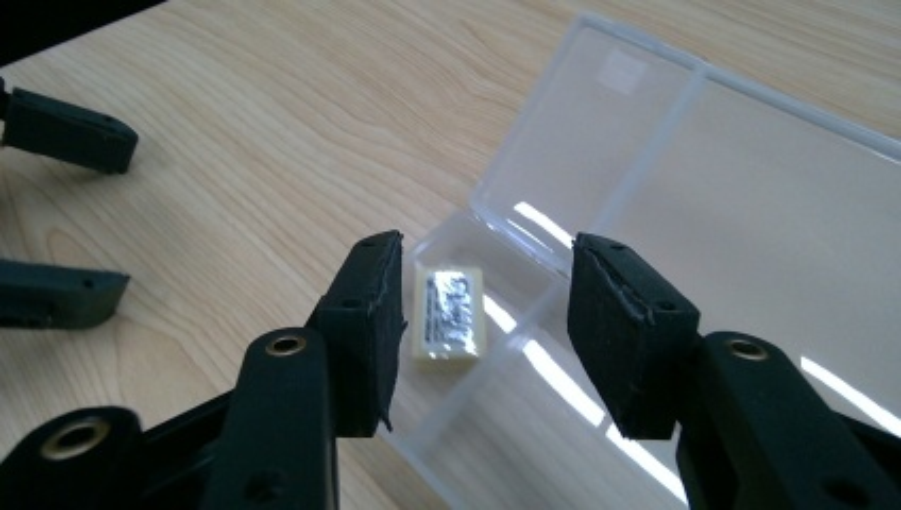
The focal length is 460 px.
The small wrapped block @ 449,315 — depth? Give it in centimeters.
That's 15.4 centimeters.

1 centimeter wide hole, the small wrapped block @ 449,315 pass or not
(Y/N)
N

